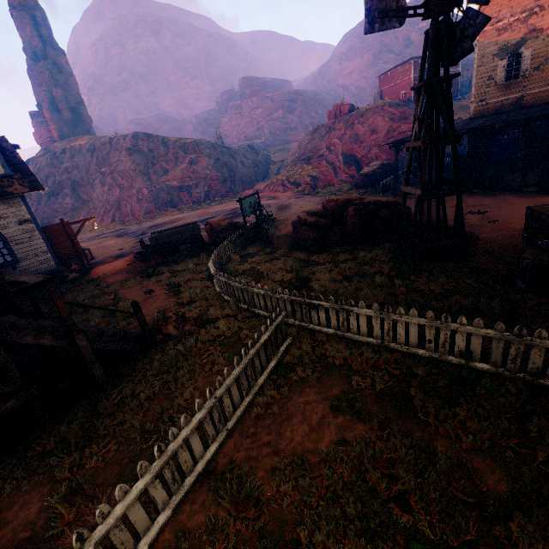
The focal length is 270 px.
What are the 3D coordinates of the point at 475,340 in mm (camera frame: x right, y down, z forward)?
(3507, 1159, 4785)

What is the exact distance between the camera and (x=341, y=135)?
1428 inches

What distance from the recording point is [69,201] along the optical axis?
44.3 m

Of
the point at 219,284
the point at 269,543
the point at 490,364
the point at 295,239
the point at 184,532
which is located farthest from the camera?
the point at 295,239

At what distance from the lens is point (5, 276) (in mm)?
13617

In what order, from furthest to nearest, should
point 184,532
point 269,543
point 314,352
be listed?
point 314,352 → point 184,532 → point 269,543

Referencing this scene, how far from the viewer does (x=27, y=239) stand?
46.2ft

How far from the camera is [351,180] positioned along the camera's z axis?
32719 millimetres

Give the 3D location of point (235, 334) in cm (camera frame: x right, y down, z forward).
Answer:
(-108, 165, 758)

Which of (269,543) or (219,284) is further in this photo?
(219,284)

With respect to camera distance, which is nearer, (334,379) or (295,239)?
(334,379)

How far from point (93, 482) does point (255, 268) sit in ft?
28.3

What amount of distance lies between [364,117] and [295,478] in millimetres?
40601

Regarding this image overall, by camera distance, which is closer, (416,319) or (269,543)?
(269,543)

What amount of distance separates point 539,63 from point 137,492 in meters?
26.0

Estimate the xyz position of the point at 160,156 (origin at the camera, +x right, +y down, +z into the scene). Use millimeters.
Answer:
(-18503, -19202, 44688)

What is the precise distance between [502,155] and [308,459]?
2914cm

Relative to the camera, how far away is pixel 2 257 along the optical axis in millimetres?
16188

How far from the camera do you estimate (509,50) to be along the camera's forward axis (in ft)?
54.2

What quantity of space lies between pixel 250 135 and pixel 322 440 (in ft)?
243

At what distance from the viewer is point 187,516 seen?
365 centimetres

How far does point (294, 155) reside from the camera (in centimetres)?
4238

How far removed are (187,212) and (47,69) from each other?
172 ft
